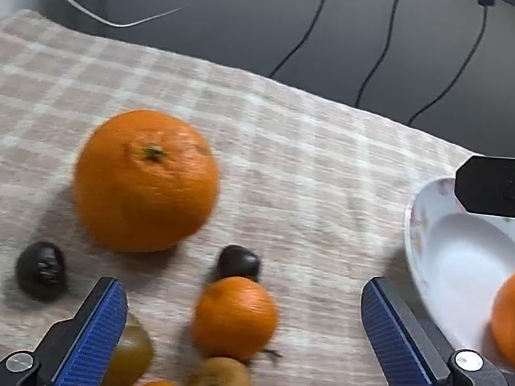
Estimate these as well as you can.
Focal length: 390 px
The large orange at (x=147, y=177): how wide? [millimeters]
Just about 69 mm.
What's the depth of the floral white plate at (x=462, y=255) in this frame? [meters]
About 0.248 m.
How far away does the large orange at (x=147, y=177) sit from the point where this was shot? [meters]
It's 0.165 m away.
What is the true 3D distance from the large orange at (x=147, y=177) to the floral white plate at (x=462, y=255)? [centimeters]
Roughly 22.3 cm in a straight line.
